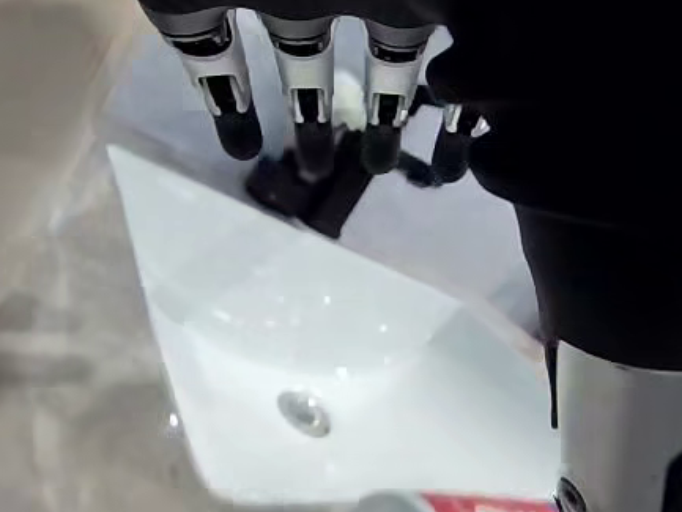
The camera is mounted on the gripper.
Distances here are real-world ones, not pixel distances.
Q1. Distance of pixel (460, 98) relative to pixel (48, 54)? No need to be exact. Reply in plain English.
A1. A straight line from pixel (48, 54) to pixel (460, 98) would be 14 centimetres long.

Q2. For this image, determine the depth of pixel (663, 508). No need to be exact. Reply in plain English.
A2. The estimated depth of pixel (663, 508) from the camera is 7 centimetres.

Q3. In this picture, how far from the camera is pixel (632, 438)? No need to be exact. Reply in plain English.
A3. The depth at pixel (632, 438) is 6 centimetres.

